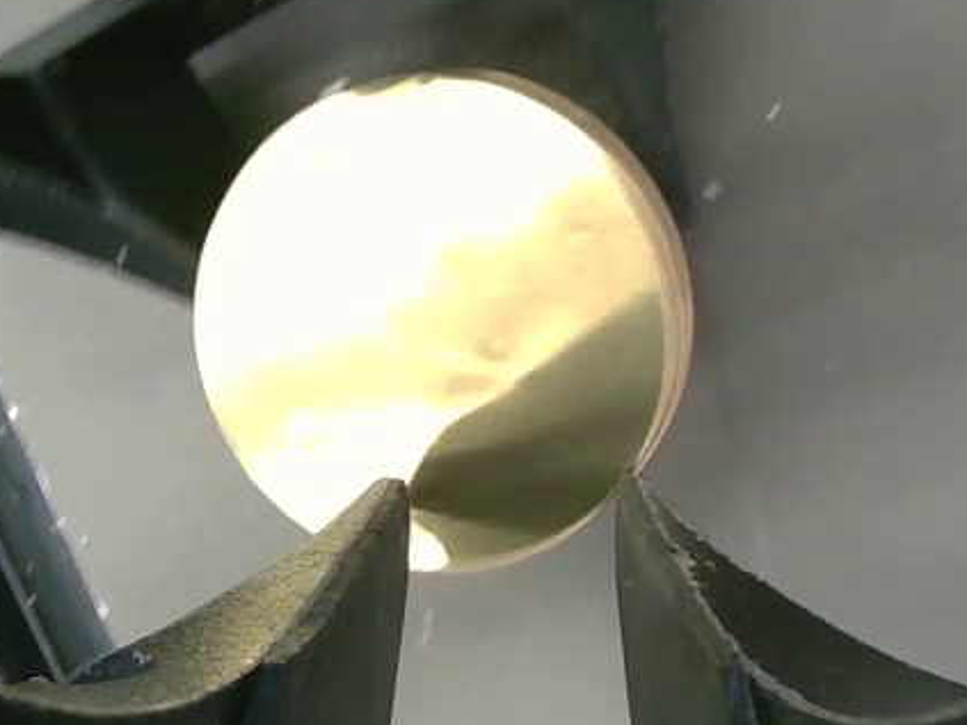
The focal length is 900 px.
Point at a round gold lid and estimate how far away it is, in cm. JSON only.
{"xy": [444, 303], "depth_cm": 14.3}
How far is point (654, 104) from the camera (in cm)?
16.1
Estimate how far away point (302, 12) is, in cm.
20.4
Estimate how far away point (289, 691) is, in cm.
7.3
